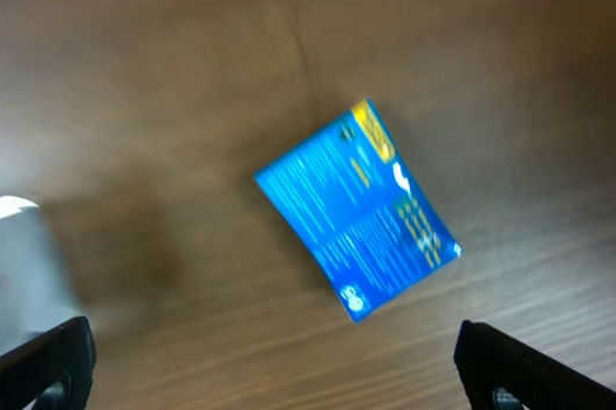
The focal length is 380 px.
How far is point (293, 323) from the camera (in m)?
0.270
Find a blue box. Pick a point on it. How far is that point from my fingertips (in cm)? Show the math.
Where the fingertips would meet: pixel (283, 337), depth ≈ 9.5 cm
Blue box: pixel (341, 188), depth ≈ 22.6 cm
Ahead = object depth - fingertip depth = 22.6 - 9.5 = 13.1 cm
Right of the fingertips ≈ 3.4 cm
Down from the fingertips ≈ -4.1 cm
Total distance = sqrt(ahead^2 + right^2 + down^2) = sqrt(13.1^2 + 3.4^2 + (-4.1)^2) = 14.1 cm
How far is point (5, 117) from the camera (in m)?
0.243
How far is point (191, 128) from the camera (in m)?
0.249
